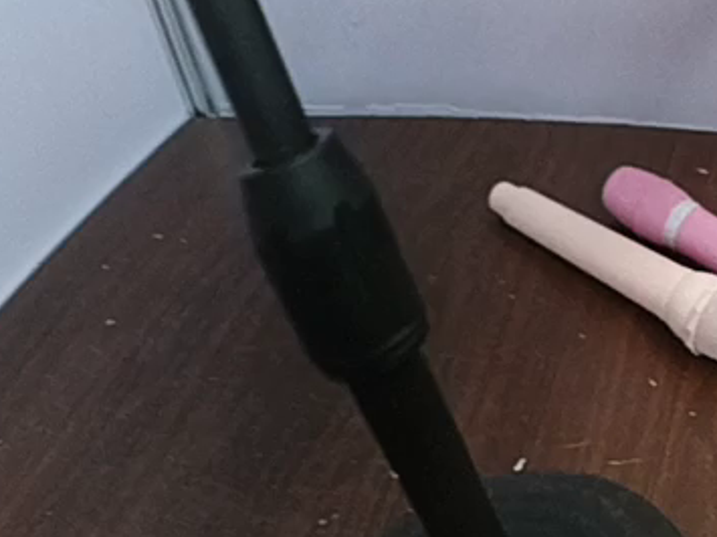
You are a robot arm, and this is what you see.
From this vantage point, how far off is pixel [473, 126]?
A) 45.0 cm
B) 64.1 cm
B)
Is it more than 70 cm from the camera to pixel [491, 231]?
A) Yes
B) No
B)
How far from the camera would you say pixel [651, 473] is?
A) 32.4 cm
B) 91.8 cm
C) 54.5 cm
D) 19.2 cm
A)
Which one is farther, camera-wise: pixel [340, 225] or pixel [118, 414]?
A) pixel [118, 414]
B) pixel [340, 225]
A)
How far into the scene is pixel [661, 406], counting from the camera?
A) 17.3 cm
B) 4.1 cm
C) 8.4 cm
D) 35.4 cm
D)
